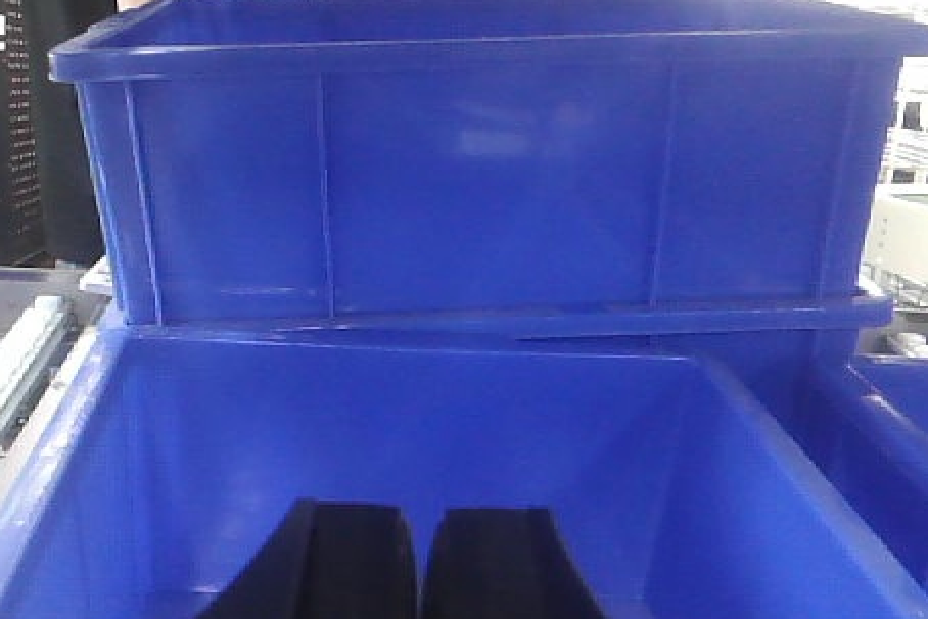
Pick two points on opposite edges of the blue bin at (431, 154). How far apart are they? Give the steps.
True span ≈ 42.6 cm
Endpoints: (95, 162), (881, 144)
Apparent span = √((881 − 95)² + (162 − 144)²) = 786 px
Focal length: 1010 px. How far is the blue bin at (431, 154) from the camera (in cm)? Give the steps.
Distance = focal length × true span / apparent span = 1010 × 42.6 / 786 = 54.7 cm
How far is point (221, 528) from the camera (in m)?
0.587
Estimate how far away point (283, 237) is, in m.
0.563
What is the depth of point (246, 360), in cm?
55.5
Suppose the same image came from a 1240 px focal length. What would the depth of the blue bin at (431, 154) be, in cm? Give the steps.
Distance = focal length × true span / apparent span = 1240 × 42.6 / 786 = 67.2 cm
